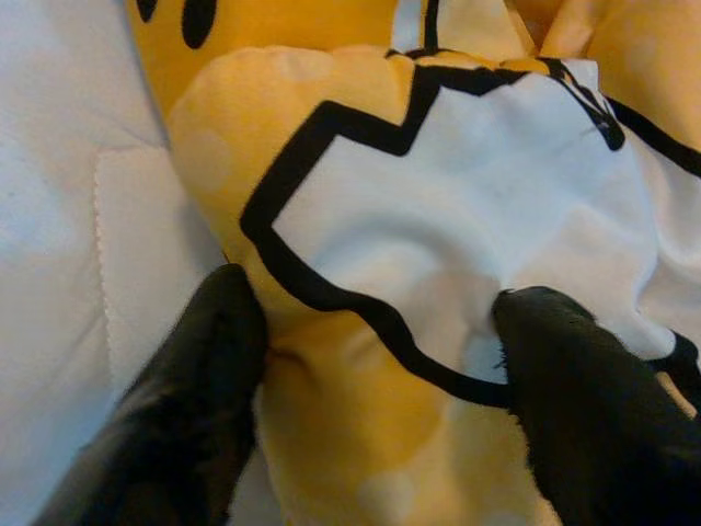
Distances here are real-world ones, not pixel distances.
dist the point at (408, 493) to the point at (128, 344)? Approximately 8.4 cm.
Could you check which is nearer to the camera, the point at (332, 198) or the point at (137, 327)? It looks like the point at (332, 198) is nearer.
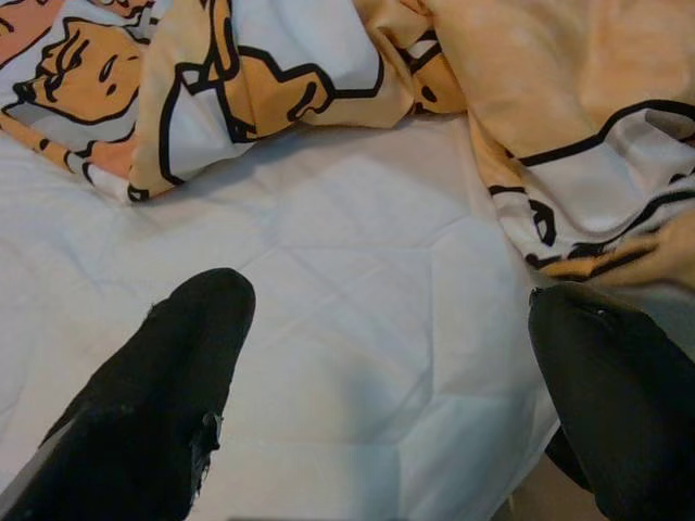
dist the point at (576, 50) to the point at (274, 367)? Approximately 26.3 cm.
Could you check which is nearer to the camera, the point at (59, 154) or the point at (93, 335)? It looks like the point at (93, 335) is nearer.
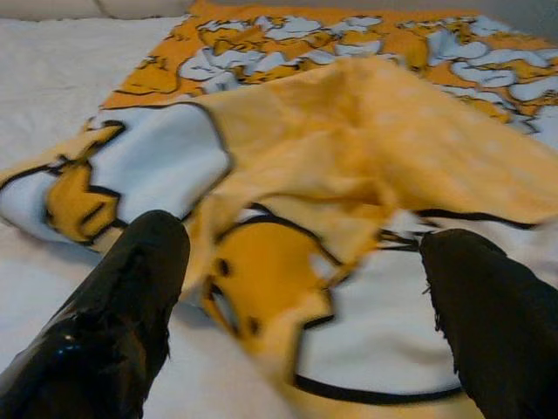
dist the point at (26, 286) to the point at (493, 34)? Approximately 102.2 cm.
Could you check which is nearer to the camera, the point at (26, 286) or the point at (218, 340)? It looks like the point at (218, 340) is nearer.
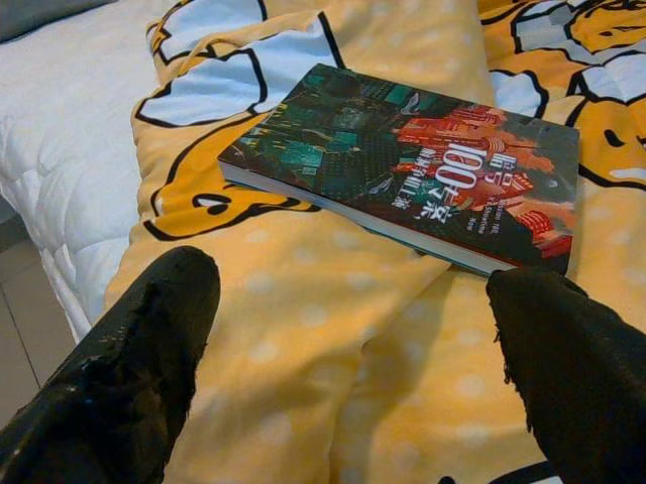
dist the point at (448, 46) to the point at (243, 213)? Approximately 22.1 cm.
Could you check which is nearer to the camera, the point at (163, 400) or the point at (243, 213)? It looks like the point at (163, 400) is nearer.
